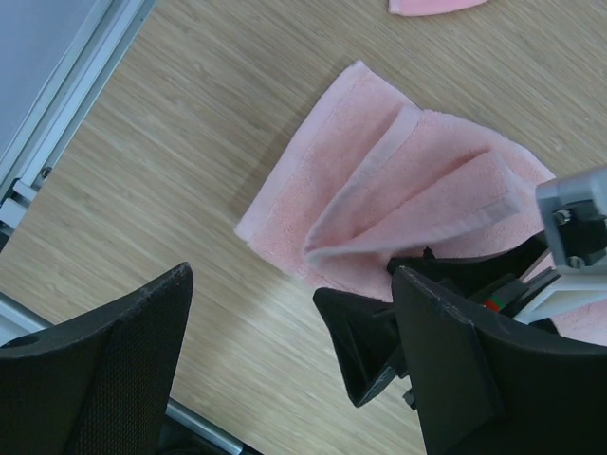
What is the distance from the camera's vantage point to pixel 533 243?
8.19 inches

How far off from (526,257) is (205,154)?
243 millimetres

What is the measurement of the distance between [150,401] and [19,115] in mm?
312

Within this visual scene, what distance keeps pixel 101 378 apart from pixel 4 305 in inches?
12.80

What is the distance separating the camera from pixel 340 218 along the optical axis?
316 mm

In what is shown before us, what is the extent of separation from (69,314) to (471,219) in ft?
1.15

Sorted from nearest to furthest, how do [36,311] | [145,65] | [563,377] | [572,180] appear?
[563,377] → [572,180] → [145,65] → [36,311]

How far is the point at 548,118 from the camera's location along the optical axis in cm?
31.0

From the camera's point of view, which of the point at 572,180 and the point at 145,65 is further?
the point at 145,65

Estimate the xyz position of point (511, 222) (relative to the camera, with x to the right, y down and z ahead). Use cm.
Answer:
(17.5, -0.6, 31.3)

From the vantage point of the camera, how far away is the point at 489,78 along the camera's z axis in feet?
1.00

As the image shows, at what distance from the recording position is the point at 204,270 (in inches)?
12.60

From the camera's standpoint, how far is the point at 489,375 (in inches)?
3.03

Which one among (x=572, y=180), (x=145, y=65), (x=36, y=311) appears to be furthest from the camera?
(x=36, y=311)

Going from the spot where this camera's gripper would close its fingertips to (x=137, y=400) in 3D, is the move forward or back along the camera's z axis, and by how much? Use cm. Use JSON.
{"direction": "back", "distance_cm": 5.3}

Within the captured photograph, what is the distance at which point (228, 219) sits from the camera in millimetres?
314

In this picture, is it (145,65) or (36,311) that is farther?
(36,311)

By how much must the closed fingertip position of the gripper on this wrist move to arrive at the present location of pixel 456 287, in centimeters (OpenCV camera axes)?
(10.1, 1.9, 8.8)

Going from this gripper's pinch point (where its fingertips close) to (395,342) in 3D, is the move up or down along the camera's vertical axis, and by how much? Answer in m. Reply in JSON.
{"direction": "down", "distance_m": 0.041}

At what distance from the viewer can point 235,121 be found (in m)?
0.30

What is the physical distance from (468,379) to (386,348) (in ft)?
0.40

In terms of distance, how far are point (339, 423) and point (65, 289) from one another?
0.27 m

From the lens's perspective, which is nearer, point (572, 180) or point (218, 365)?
point (572, 180)

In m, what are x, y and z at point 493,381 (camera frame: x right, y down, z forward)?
(0.039, 0.031, 0.075)

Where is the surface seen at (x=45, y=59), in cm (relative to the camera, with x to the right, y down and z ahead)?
(-20.8, -13.6, 29.5)

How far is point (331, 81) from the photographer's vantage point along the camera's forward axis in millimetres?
301

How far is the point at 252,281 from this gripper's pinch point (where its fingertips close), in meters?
0.18
